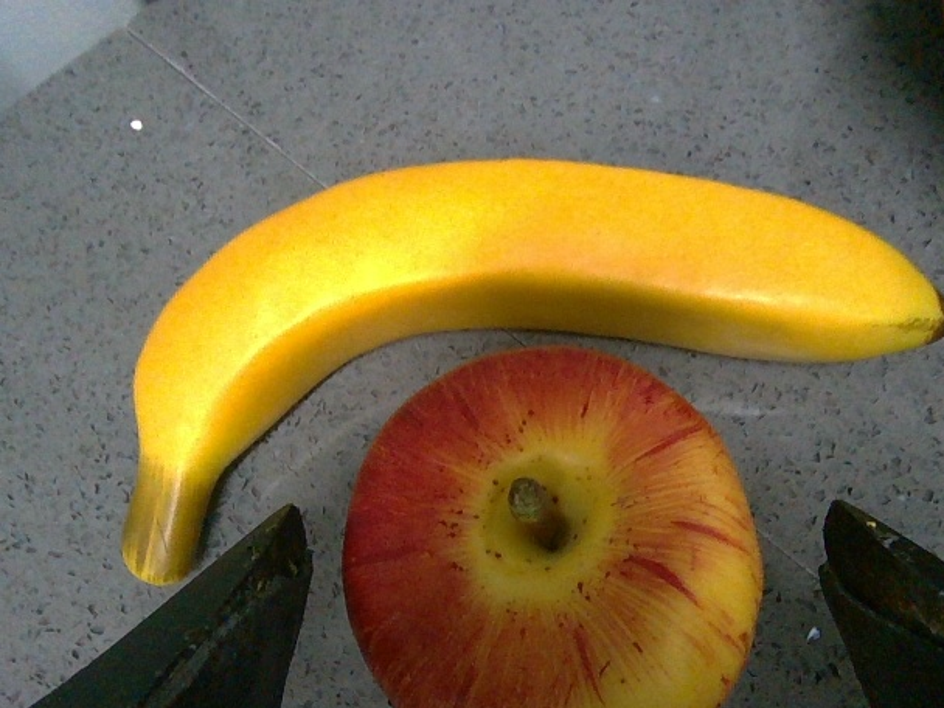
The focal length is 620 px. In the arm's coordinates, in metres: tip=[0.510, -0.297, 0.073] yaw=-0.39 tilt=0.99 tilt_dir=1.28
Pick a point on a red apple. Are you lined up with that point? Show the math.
Red apple: at (551, 544)
Where the gripper would land, going straight down: (550, 512)
Offset right in the picture ≈ 0.001 m
Offset up in the picture ≈ -0.008 m
Picture right, in the arm's axes = (cos(yaw), sin(yaw)) = (cos(-0.39), sin(-0.39)) = (0.925, -0.380)
Picture up, in the arm's axes = (-sin(yaw), cos(yaw)) = (0.380, 0.925)
Move = offset right * picture right + offset up * picture up = 0.001 * (0.925, -0.380) + (-0.008) * (0.380, 0.925) = (-0.002, -0.008) m
Goal = tip + move = (0.510, -0.297) + (-0.002, -0.008) = (0.508, -0.305) m
Distance to move = sqrt((-0.002)^2 + (-0.008)^2) = 0.008 m
Lined up (within 0.02 m)? 0.008 < 0.02, so yes
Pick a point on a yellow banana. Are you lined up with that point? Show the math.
Yellow banana: at (514, 270)
Where the gripper would land, going straight down: (550, 512)
Offset right in the picture ≈ -0.007 m
Offset up in the picture ≈ 0.056 m
Picture right, in the arm's axes = (cos(yaw), sin(yaw)) = (cos(-0.39), sin(-0.39)) = (0.925, -0.380)
Picture up, in the arm's axes = (-sin(yaw), cos(yaw)) = (0.380, 0.925)
Move = offset right * picture right + offset up * picture up = -0.007 * (0.925, -0.380) + 0.056 * (0.380, 0.925) = (0.015, 0.054) m
Goal = tip + move = (0.510, -0.297) + (0.015, 0.054) = (0.525, -0.243) m
Distance to move = sqrt(0.015^2 + 0.054^2) = 0.056 m
Lined up (within 0.02 m)? 0.056 >= 0.02, so no
